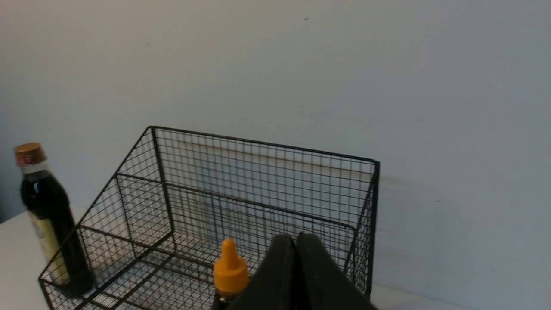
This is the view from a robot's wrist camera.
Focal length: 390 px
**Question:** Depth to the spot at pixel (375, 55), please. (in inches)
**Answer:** 18.9 inches

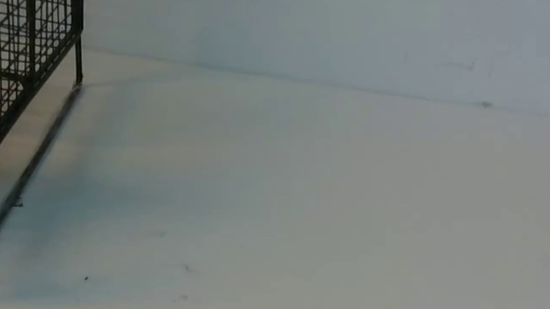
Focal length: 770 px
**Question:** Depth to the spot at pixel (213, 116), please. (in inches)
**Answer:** 20.4 inches

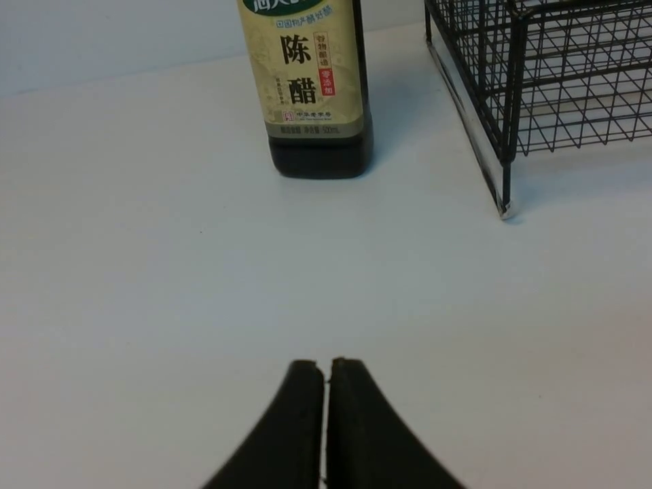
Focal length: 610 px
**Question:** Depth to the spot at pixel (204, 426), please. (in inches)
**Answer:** 10.4 inches

